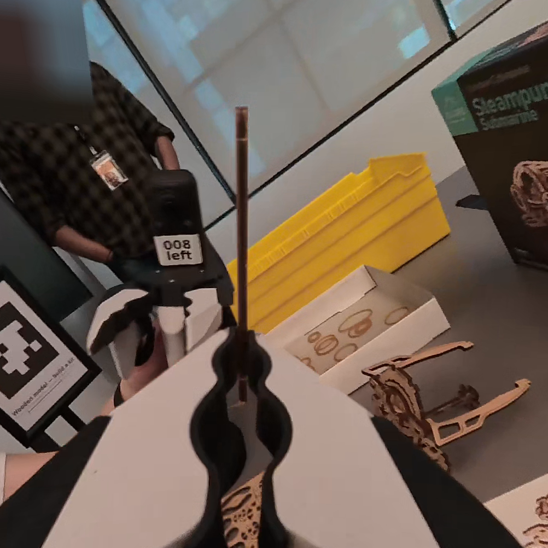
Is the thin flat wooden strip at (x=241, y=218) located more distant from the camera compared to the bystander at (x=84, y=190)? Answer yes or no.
No.
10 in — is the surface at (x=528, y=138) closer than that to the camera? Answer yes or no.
No.
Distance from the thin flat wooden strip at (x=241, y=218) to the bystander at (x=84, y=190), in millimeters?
1671
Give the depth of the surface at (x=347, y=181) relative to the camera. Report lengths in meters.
0.742
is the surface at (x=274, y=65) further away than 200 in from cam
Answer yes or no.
No.
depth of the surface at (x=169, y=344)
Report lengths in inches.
13.3
